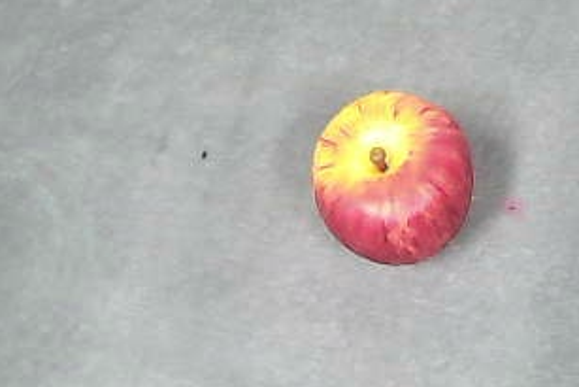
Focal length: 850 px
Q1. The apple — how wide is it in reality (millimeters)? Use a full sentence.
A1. The span of the apple from edge to edge is 66 mm.

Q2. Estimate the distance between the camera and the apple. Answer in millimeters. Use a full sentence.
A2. The distance between the lens and the apple is 352 mm.

